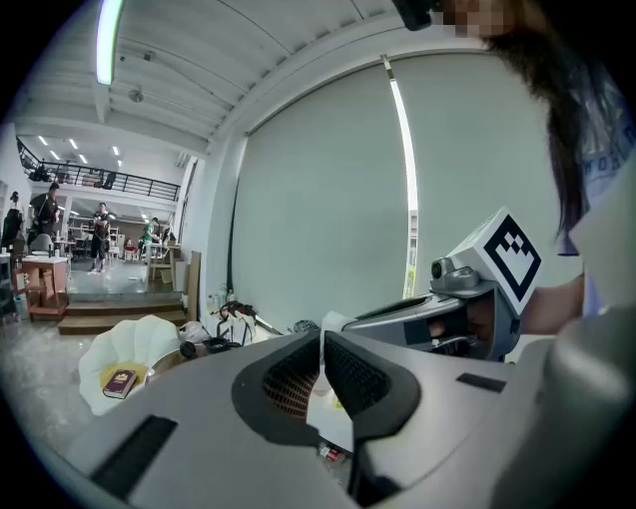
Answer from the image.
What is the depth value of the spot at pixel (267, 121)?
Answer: 132.7 cm
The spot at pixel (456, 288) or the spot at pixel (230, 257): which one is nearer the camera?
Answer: The spot at pixel (456, 288)
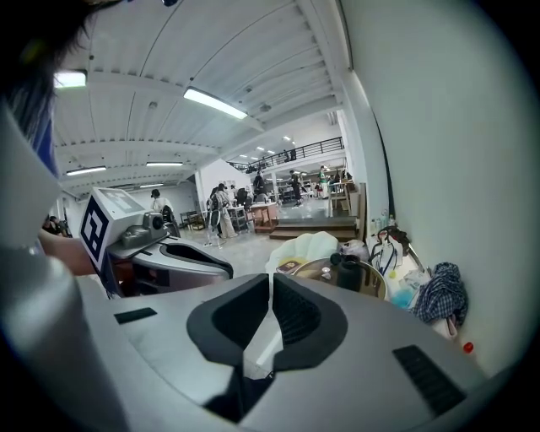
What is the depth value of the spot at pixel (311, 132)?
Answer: 578.6 cm
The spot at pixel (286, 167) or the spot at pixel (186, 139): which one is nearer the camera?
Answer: The spot at pixel (186, 139)
